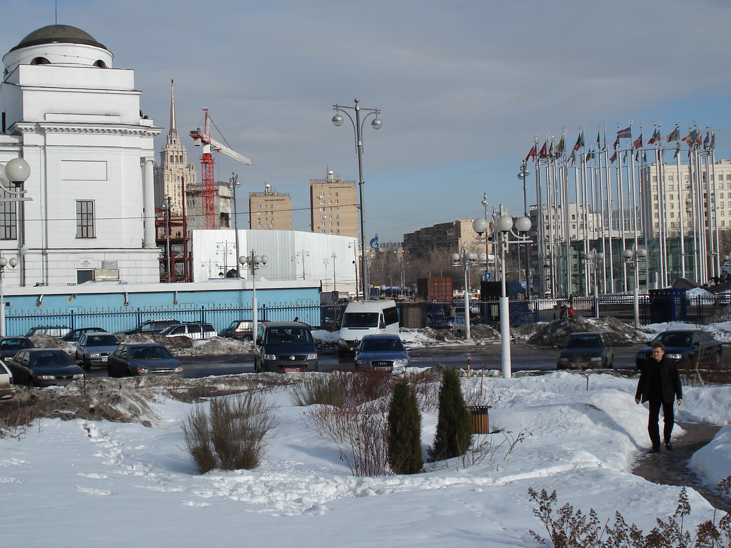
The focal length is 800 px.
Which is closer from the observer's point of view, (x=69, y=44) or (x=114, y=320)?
(x=114, y=320)

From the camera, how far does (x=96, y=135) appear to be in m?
61.1

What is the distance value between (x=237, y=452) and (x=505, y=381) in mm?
9493

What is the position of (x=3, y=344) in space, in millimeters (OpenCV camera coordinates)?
(-15168, 2959, 32927)

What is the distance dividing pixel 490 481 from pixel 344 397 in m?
5.57

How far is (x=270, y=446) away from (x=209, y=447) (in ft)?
4.98

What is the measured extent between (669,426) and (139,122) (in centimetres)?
5699

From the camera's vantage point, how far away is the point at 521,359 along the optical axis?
32.8 m

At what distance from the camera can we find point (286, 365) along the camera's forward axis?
26096 mm

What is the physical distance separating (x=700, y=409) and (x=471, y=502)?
833cm

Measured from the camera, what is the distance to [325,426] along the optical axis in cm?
1377

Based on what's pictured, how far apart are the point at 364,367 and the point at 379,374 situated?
4372mm

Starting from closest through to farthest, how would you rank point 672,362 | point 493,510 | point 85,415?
point 493,510 < point 672,362 < point 85,415

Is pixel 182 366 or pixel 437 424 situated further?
pixel 182 366

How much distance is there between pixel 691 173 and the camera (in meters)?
70.7

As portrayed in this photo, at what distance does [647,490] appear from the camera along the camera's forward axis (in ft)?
31.3

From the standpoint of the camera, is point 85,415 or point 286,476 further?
point 85,415

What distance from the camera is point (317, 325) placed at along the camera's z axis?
166 ft

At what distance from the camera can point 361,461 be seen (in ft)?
37.2

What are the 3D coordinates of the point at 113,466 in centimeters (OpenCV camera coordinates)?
(-372, 284, 1176)

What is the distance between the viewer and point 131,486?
10.2 meters

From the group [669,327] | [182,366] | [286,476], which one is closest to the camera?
[286,476]

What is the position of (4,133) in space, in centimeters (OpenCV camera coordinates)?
(-2986, -1165, 6470)
